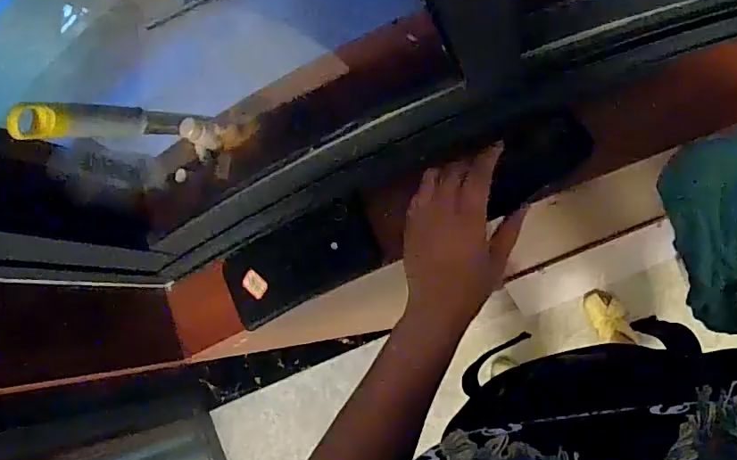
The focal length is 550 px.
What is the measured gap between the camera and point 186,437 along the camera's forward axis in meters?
1.57

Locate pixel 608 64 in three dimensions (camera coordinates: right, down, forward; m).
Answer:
(0.203, -0.152, 0.438)

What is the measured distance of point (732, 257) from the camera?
1.158ft

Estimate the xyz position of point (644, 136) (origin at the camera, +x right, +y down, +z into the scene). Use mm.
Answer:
(242, -89, 443)

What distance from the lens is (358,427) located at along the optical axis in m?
0.41

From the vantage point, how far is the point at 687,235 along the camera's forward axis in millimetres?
377

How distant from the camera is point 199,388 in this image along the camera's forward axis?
1607 mm

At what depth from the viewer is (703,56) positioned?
42.2 cm

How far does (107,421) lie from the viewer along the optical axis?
1362 millimetres

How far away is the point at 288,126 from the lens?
1.858ft

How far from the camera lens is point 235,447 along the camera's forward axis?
1664 millimetres

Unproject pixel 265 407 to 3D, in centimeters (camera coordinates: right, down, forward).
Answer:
(-34.2, 53.2, 163.7)

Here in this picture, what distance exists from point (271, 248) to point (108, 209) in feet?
0.68
